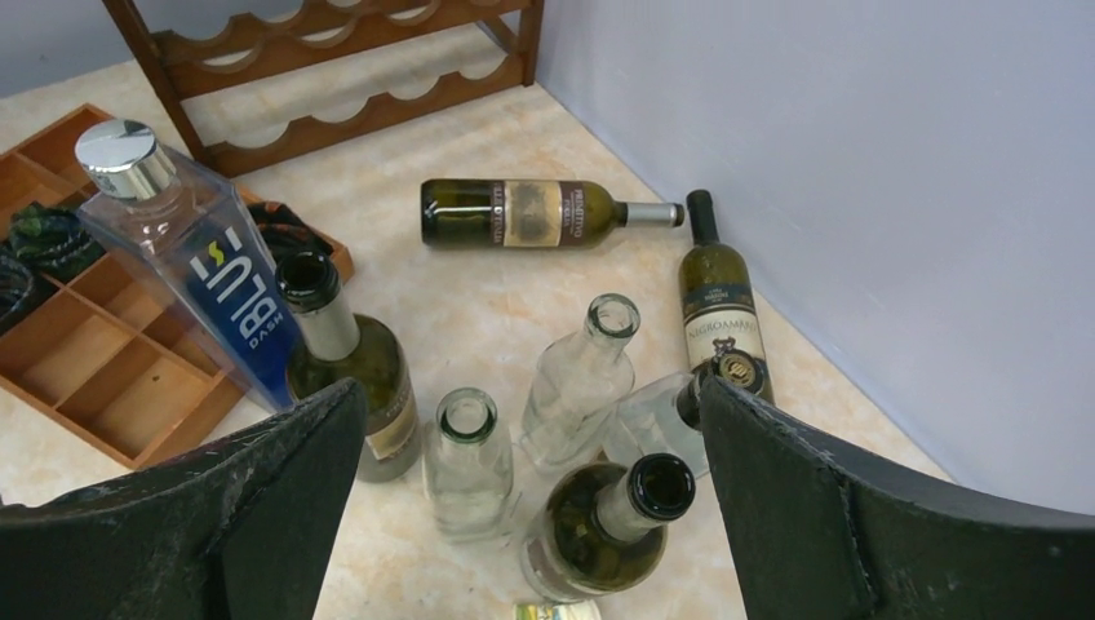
**Question:** If this scene were split into depth-ordered layers for compositing, would the layer for the wine bottle near (480, 212) sit below the layer for the blue bottle near (165, 216)?
**Answer:** yes

**Question:** Imagine showing someone this image flipped left-to-right; which object would they see farther left, the wine bottle near (480, 212) or the blue bottle near (165, 216)?
**Answer:** the wine bottle

**Question:** If a line-scan sensor read this frame column by column starting from the left edge, which would it capture first, the wine bottle near (480, 212) or the blue bottle near (165, 216)?
**Answer:** the blue bottle

